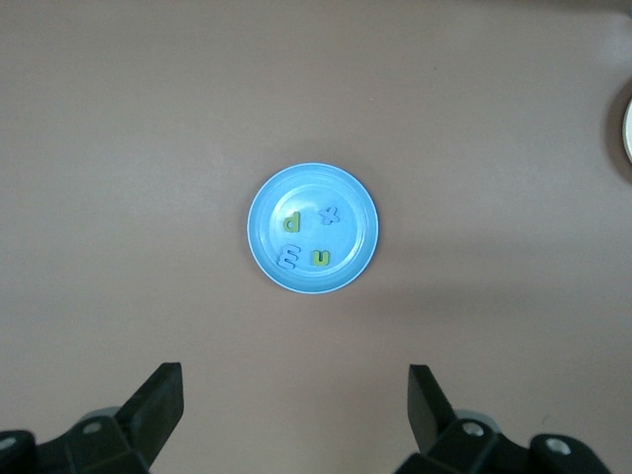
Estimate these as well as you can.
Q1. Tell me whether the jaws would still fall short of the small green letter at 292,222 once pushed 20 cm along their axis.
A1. yes

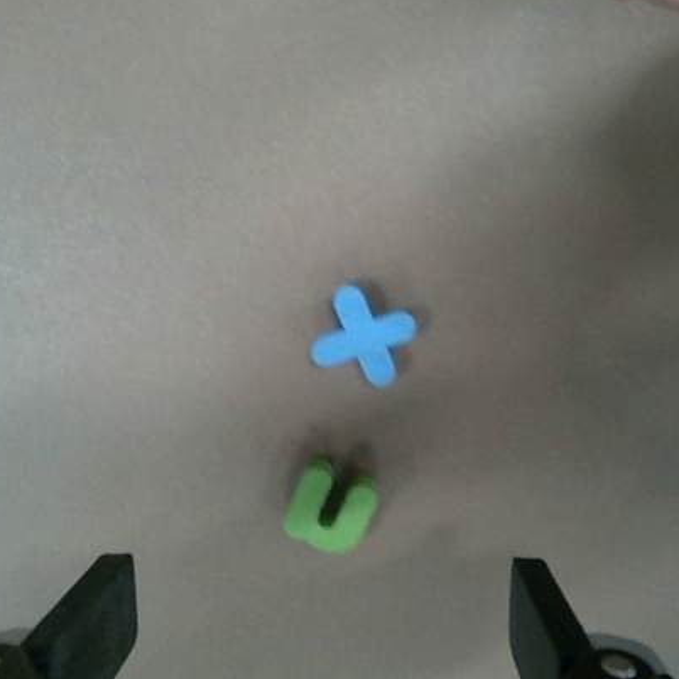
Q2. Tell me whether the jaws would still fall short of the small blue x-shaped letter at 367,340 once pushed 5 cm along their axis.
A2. no

